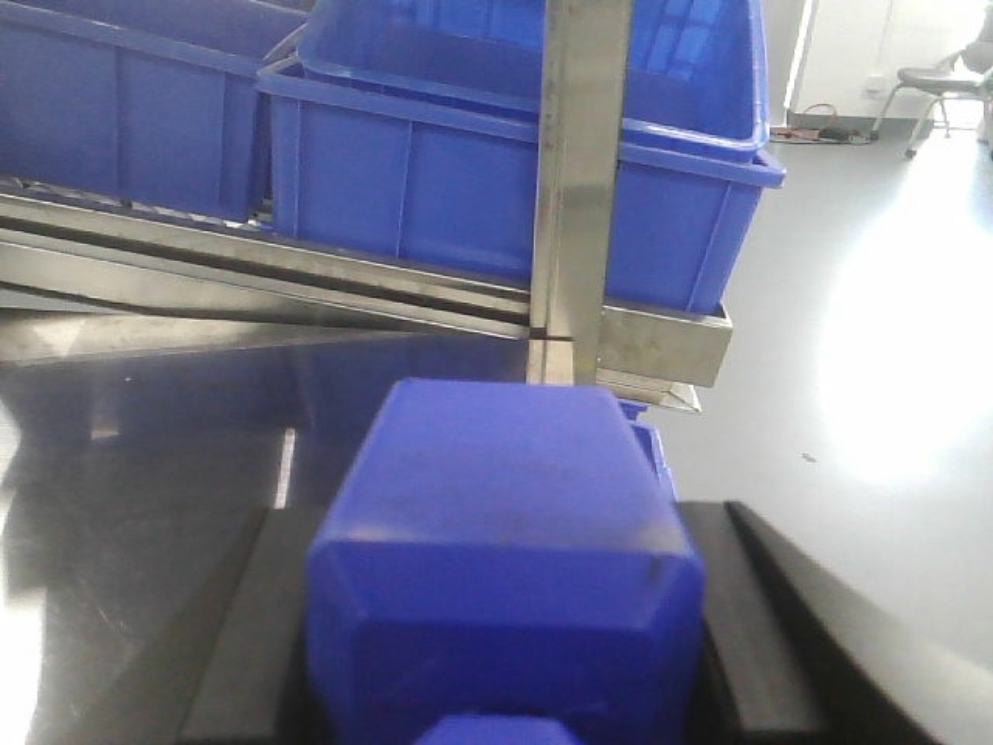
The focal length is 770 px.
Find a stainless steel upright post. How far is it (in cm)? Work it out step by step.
Location: (576, 187)
Edges: (537, 189), (613, 193)
Apparent size = √((613 - 537)² + (193 - 189)²) = 76 px
Physical size ≈ 6.4 cm
Depth = focal length × physical size / apparent size = 770 × 6.4 / 76 = 64.8 cm
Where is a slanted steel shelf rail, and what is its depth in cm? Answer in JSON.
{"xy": [311, 273], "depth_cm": 73.4}
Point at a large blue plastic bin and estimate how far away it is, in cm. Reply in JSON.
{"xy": [466, 169], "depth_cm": 70.8}
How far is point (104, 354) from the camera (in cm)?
64.5
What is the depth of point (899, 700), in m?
0.065
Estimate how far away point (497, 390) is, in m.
0.121
